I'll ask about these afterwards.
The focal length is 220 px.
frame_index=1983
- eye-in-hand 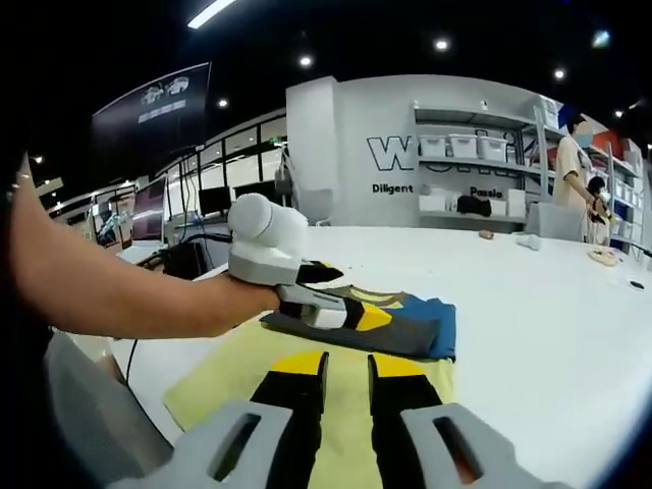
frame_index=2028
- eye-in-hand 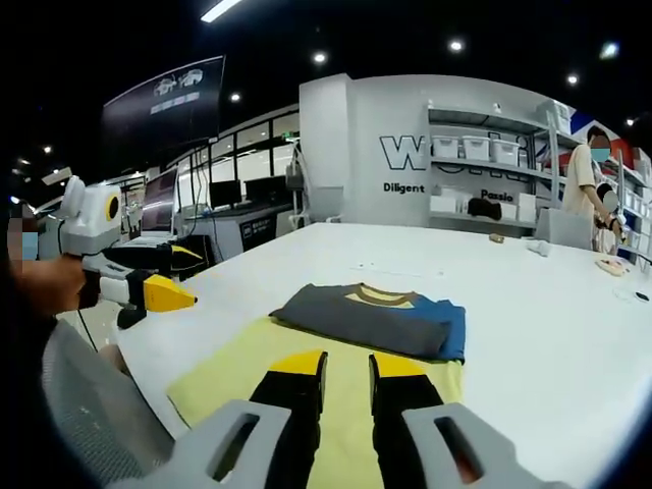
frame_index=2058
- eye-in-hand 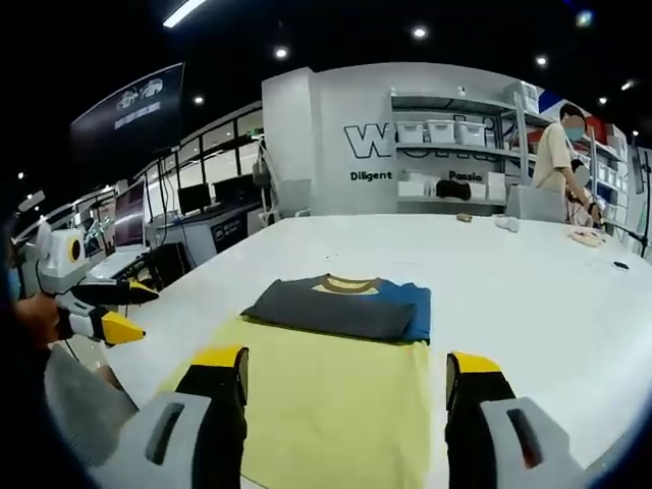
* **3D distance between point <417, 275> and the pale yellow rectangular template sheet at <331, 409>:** 35.9 cm
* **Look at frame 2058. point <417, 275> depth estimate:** 47.7 cm
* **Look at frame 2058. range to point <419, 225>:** 87.2 cm
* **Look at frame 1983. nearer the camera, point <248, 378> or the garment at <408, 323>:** point <248, 378>
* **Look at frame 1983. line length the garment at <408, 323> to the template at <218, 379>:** 31.3 cm
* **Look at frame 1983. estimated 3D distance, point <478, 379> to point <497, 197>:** 278.2 cm
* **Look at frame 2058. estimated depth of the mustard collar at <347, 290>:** 43.9 cm
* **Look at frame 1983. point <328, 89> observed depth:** 214.8 cm
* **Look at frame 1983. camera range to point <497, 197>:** 210.0 cm
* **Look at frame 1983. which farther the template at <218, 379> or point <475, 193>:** point <475, 193>
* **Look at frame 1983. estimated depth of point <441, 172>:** 228.6 cm
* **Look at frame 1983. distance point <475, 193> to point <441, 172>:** 50.3 cm
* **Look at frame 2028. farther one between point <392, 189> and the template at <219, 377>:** point <392, 189>
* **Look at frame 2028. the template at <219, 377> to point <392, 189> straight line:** 270.2 cm
